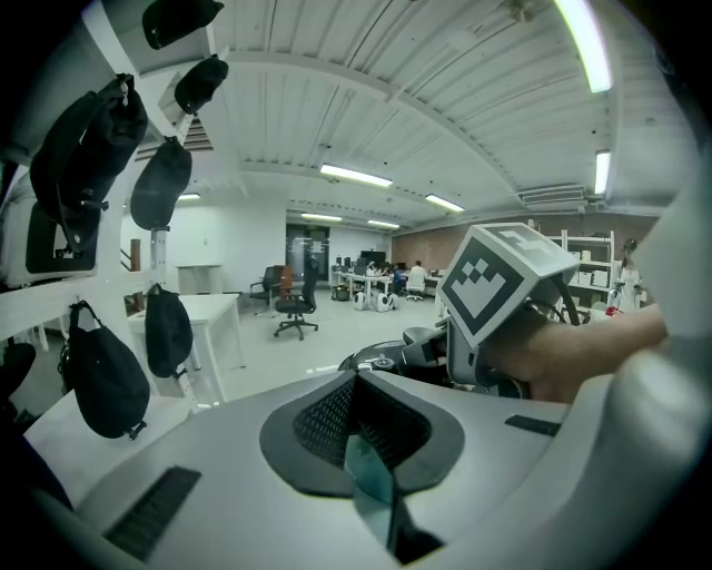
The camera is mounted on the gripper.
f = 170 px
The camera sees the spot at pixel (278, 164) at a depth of 2548 mm.
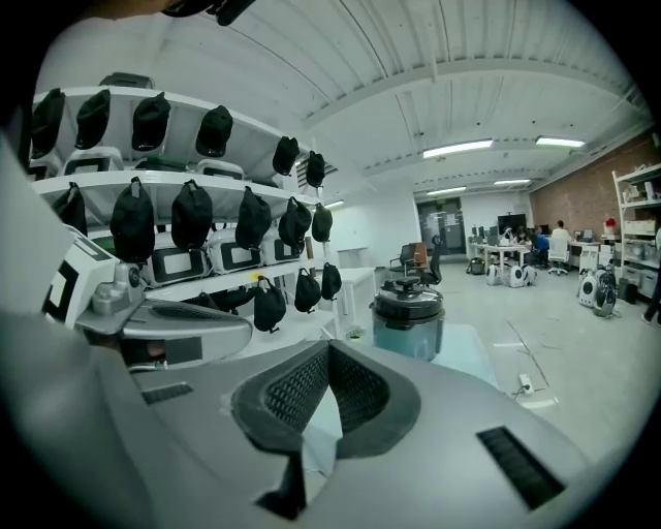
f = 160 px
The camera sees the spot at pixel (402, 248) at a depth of 3900 mm.
